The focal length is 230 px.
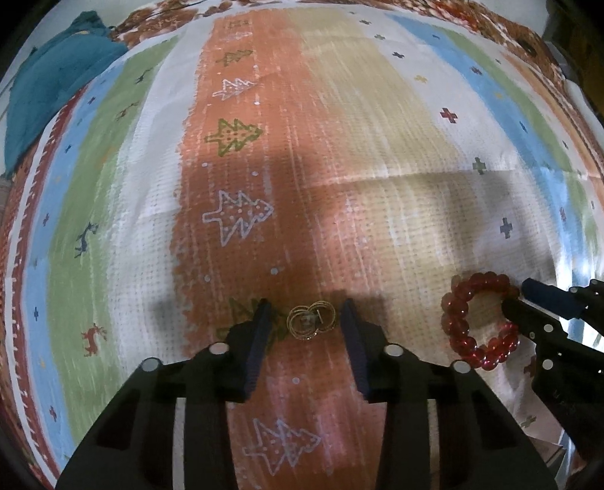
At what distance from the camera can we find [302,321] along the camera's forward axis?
115 mm

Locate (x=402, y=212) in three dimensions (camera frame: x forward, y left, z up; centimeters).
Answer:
(13.4, -6.2, 2.1)

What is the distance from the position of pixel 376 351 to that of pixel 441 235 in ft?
0.305

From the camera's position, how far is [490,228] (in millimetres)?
129

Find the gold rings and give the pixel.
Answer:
(310, 322)

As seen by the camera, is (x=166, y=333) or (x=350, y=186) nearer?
(x=166, y=333)

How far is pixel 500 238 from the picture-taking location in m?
0.126

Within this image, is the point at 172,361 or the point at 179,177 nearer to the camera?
the point at 172,361

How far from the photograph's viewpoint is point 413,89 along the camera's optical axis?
0.560 ft

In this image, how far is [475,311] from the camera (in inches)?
4.49

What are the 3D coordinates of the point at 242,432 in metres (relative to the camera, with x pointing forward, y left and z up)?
(0.093, 0.033, -0.100)

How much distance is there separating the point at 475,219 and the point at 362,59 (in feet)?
0.643

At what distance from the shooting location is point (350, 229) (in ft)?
0.430

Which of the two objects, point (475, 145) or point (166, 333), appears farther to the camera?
point (475, 145)

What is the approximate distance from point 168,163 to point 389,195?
0.158m

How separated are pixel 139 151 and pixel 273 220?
143 mm

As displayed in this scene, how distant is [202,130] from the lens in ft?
0.511

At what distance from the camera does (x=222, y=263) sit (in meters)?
0.124
